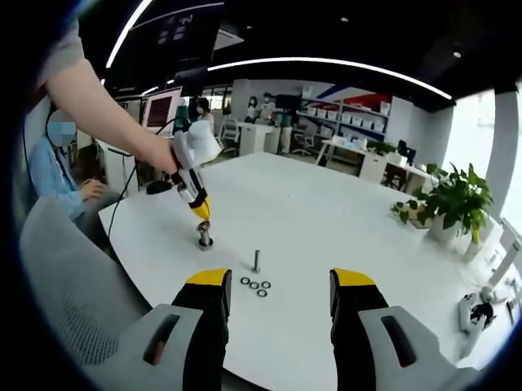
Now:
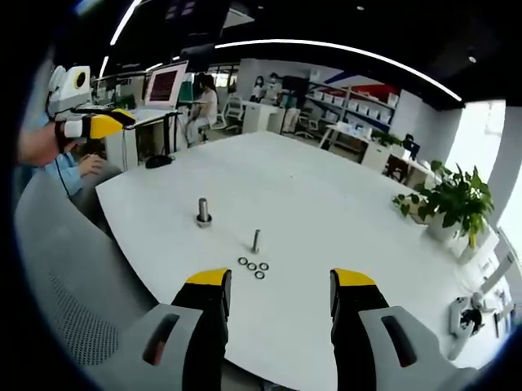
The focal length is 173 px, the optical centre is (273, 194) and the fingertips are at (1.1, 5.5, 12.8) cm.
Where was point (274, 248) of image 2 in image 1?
[275, 266]
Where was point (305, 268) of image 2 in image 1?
[306, 283]
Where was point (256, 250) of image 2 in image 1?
[257, 270]
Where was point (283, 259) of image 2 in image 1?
[284, 277]
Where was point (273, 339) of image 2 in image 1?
[276, 351]
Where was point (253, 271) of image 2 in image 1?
[256, 289]
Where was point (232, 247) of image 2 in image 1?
[234, 267]
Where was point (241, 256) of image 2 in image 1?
[243, 276]
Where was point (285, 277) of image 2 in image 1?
[286, 294]
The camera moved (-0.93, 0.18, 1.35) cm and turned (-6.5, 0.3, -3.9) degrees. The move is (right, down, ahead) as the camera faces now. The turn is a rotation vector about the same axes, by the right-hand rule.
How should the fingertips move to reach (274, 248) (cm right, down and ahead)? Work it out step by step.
In image 1: (275, 266)
Lens distortion: small
Without the rotation = (275, 266) rotated by (6.5, -0.3, 3.9) degrees = (270, 244)
Parallax in x = 270 - 274 = -4 px, too small to triangulate
Depth by eye ≈ 35.8 cm
Right of the camera ≈ 0.1 cm
Down from the camera ≈ 11.5 cm
Offset = (right, down, depth) - fingertips = (0.1, 11.5, 35.8) - (1.1, 5.5, 12.8) = (-1.0, 6.0, 23.0) cm
If I closed now, would that point be between the fingertips? no
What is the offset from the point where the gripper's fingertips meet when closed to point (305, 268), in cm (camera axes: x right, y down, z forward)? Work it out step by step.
In image 1: (306, 283)
Lens distortion: too large to triangulate
Depth by eye ≈ 32.5 cm
Right of the camera ≈ 6.4 cm
Down from the camera ≈ 15.1 cm
Offset = (right, down, depth) - fingertips = (6.4, 15.1, 32.5) - (1.1, 5.5, 12.8) = (5.3, 9.6, 19.7) cm
If I closed now, would that point be between the fingertips? no
